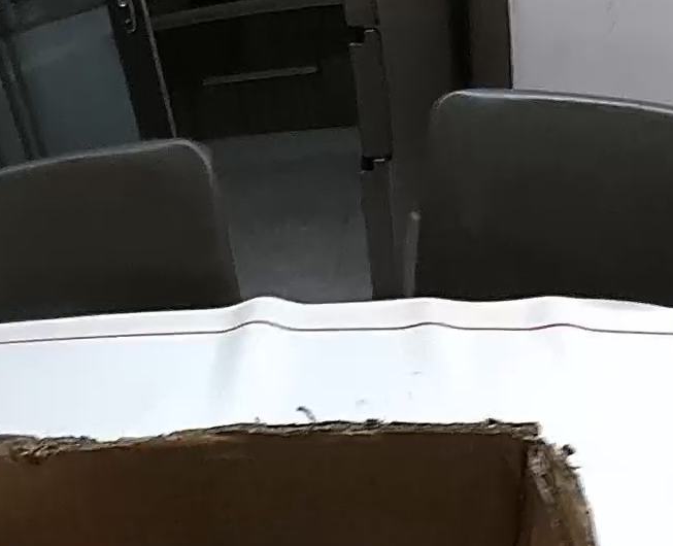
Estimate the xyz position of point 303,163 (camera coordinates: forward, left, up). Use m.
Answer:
(2.885, 0.140, 0.505)

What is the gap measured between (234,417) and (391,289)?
1361mm

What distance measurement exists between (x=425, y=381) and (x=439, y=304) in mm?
91

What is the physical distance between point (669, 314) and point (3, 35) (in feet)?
4.71

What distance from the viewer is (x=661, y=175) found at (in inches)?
22.92

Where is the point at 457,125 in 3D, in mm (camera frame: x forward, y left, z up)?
(621, -121, 151)

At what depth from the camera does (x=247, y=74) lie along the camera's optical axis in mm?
3083

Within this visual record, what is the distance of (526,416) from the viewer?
36.0cm

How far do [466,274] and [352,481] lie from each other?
50.3 centimetres

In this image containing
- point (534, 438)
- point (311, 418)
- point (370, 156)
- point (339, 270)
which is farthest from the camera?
point (339, 270)

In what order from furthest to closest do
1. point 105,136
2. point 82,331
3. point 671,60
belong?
point 105,136 > point 671,60 > point 82,331

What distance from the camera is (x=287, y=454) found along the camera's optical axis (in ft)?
0.50

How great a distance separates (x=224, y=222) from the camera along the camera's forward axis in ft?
1.81

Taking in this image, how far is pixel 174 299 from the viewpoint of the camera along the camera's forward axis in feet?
1.83

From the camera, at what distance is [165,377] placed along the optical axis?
42.9cm

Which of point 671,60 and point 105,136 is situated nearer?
point 671,60

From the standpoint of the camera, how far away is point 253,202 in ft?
8.34

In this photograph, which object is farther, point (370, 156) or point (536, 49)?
point (370, 156)

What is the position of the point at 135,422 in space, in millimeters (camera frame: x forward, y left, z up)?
(387, 130, -95)

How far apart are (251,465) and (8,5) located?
1.47m

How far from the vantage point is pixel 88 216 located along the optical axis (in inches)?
22.11

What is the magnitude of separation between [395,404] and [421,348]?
0.06 meters

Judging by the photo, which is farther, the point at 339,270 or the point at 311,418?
the point at 339,270
